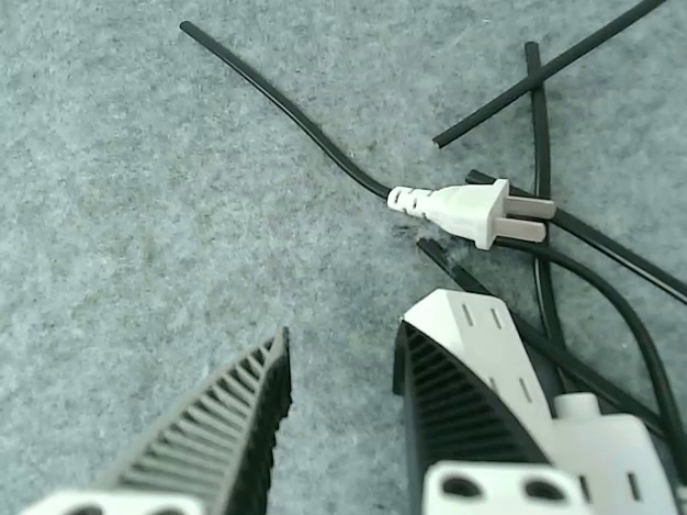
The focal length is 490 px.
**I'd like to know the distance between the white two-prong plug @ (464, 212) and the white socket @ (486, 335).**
4.2 cm.

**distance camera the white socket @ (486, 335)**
13.9 cm.

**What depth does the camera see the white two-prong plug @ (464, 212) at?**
16.0 cm.

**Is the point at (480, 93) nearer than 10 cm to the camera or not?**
No.

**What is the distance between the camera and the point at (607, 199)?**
17.0 cm.

